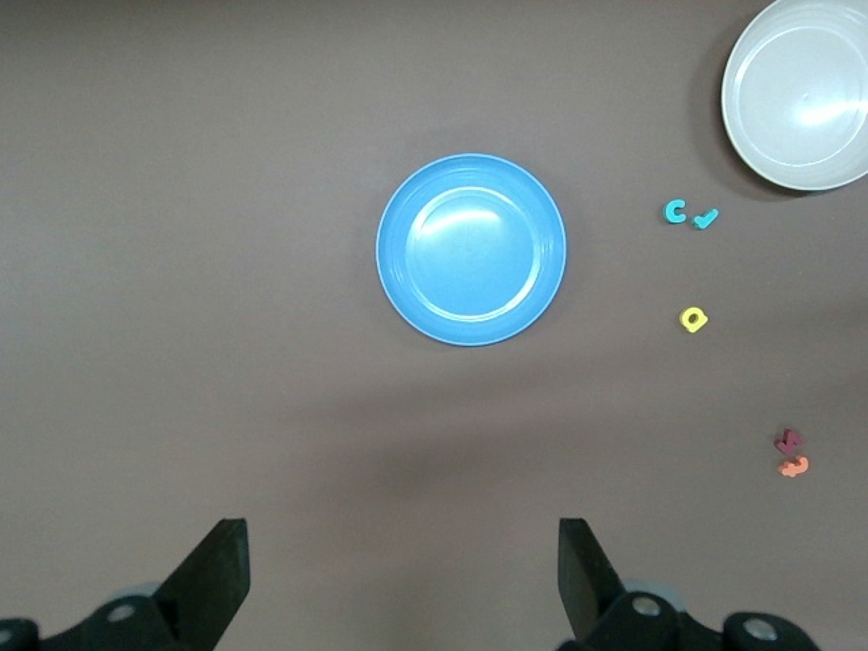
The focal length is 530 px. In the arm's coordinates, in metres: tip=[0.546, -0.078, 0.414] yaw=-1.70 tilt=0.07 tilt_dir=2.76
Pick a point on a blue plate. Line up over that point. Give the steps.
Blue plate: pixel (471, 238)
Going straight down, the gripper lands at: (435, 332)
Error right in the picture ~ 0.041 m
Error up in the picture ~ 0.099 m
Picture right, in the arm's axes = (cos(yaw), sin(yaw)) = (cos(-1.70), sin(-1.70)) = (-0.129, -0.992)
Picture up, in the arm's axes = (-sin(yaw), cos(yaw)) = (0.992, -0.129)
Move = error right * picture right + error up * picture up = 0.041 * (-0.129, -0.992) + 0.099 * (0.992, -0.129) = (0.093, -0.053) m
New position = tip + move = (0.546, -0.078) + (0.093, -0.053) = (0.639, -0.131) m
Length of the move = sqrt(0.093**2 + (-0.053)**2) = 0.107 m
Lined up already (within 0.02 m)? 0.107 >= 0.02, so no
